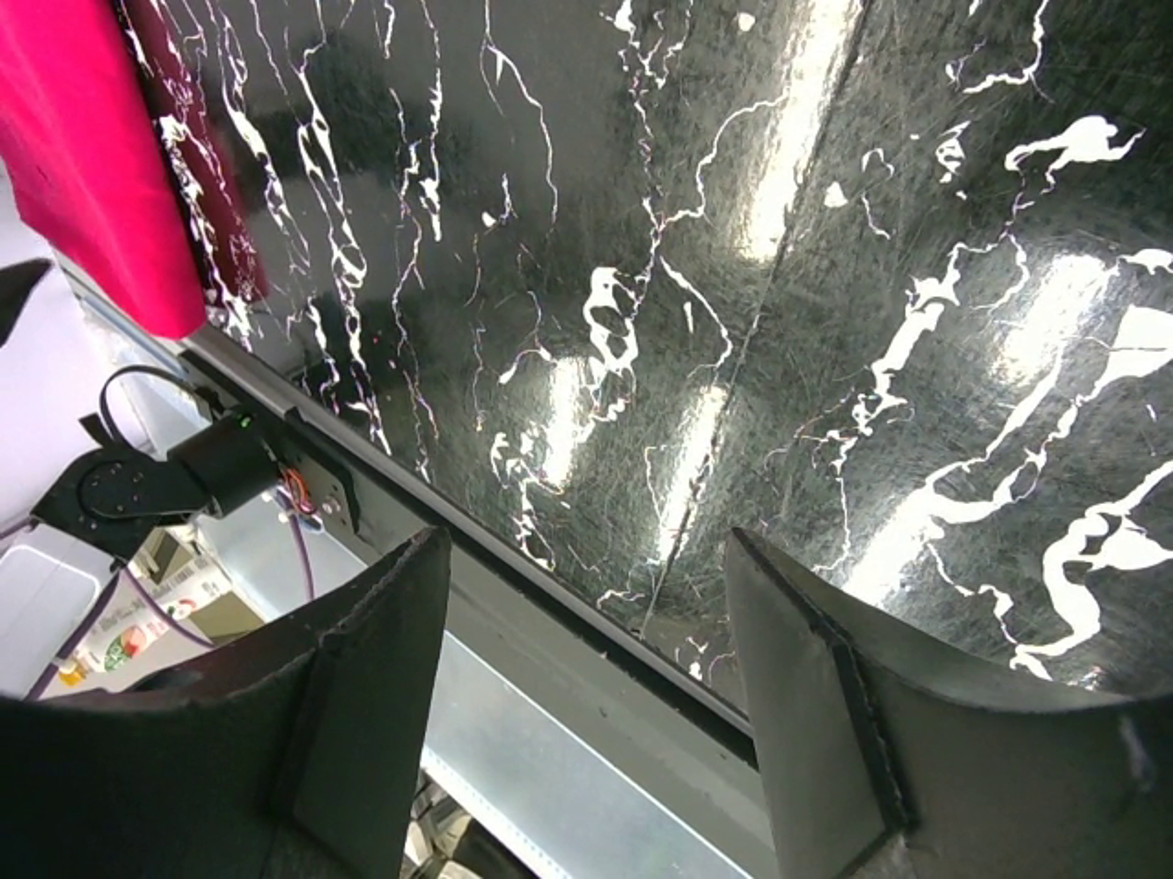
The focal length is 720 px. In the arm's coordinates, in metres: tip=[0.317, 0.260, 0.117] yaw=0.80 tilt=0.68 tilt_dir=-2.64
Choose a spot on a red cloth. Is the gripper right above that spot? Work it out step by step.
Red cloth: at (79, 147)
Where the gripper would land: (807, 329)
Error right in the picture ~ -0.398 m
Error up in the picture ~ -0.003 m
Picture right, in the arm's axes = (cos(yaw), sin(yaw)) = (cos(0.80), sin(0.80)) = (0.697, 0.717)
Picture up, in the arm's axes = (-sin(yaw), cos(yaw)) = (-0.717, 0.697)
Move = error right * picture right + error up * picture up = -0.398 * (0.697, 0.717) + (-0.003) * (-0.717, 0.697) = (-0.275, -0.287) m
New position = tip + move = (0.317, 0.260) + (-0.275, -0.287) = (0.042, -0.027) m
Distance to move = sqrt((-0.275)**2 + (-0.287)**2) = 0.397 m
Lined up (within 0.02 m)? 0.397 >= 0.02, so no
